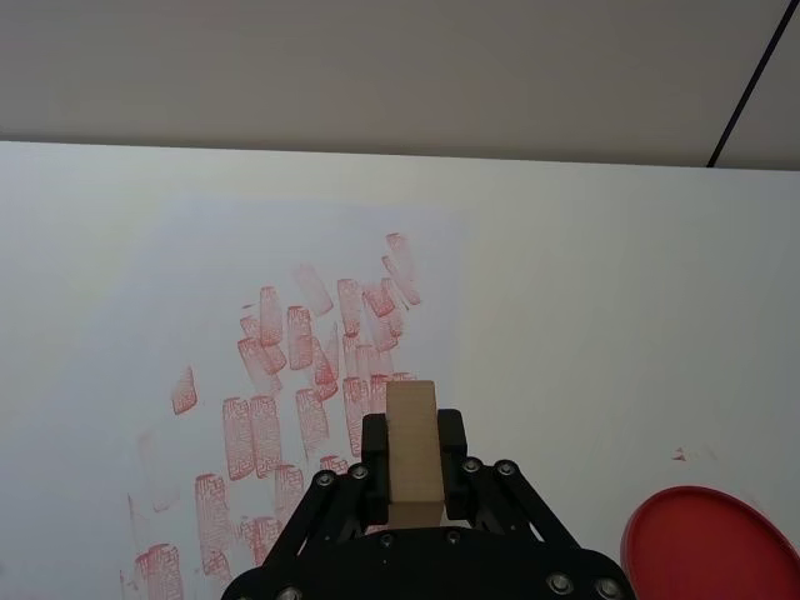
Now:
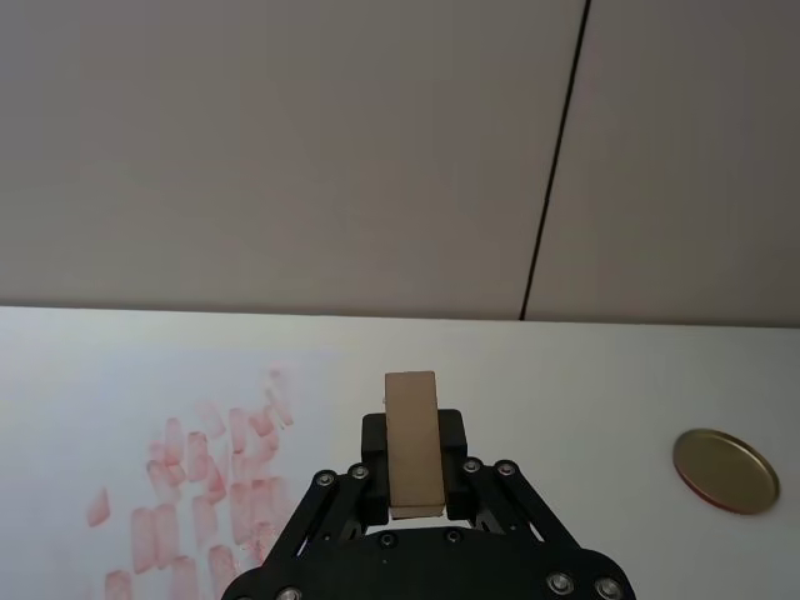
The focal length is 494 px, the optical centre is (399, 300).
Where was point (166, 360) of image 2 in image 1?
[257, 216]
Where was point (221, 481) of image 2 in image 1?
[331, 372]
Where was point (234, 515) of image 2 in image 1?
[349, 417]
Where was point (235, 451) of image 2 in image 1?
[347, 335]
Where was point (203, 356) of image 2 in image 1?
[301, 212]
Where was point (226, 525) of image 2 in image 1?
[340, 430]
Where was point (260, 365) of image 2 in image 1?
[374, 226]
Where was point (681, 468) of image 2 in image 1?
out of view
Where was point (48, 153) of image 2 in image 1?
out of view
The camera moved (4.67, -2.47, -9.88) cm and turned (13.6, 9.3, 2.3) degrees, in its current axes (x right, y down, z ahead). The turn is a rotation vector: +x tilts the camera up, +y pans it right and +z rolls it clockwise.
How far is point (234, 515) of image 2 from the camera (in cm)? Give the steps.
Same point in image 1: (349, 417)
Lens distortion: small
Corrected for the turn = (349, 417) rotated by (-13.6, -9.3, -2.3) degrees = (265, 561)
Disparity in y = 561 - 515 = 46 px
Pixels from centre = 561 - 300 = 261 px
Depth = (focal length * move down - pixels from centre * move ahead) / disparity = (494 * (-2.47) - 261 * (-9.88)) / 46 = (-1220.18 - (-2578.68)) / 46 = 1358.5 / 46 = 29.5 cm
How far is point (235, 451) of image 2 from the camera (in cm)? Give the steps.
Same point in image 1: (347, 335)
Lens distortion: small
Corrected for the turn = (347, 335) rotated by (-13.6, -9.3, -2.3) degrees = (263, 465)
Disparity in x = 263 - 235 = 28 px
Pixels from centre = 263 - 399 = -136 px
Depth = (focal length * move right - pixels from centre * move ahead) / disparity = (494 * 4.67 - (-136) * (-9.88)) / 28 = (2306.98 - 1343.68) / 28 = 963.3 / 28 = 34.4 cm
